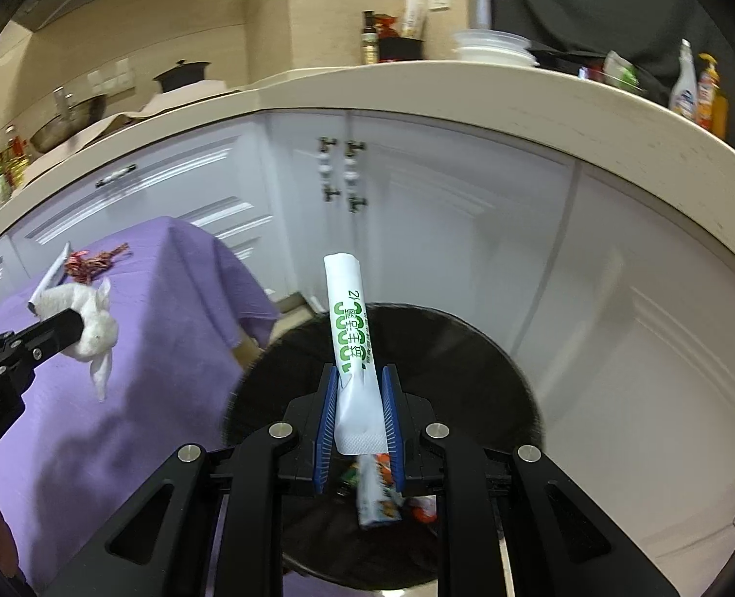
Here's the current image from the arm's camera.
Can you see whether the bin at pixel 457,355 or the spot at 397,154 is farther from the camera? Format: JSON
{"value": "spot at 397,154"}
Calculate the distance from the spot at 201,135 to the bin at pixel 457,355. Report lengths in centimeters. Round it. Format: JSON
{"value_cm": 74}
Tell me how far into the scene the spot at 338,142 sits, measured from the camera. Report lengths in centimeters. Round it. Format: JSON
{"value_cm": 45}
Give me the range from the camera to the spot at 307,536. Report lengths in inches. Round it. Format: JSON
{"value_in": 7}
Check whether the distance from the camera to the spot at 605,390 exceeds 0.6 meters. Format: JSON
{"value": false}
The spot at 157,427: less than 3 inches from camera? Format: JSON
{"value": false}
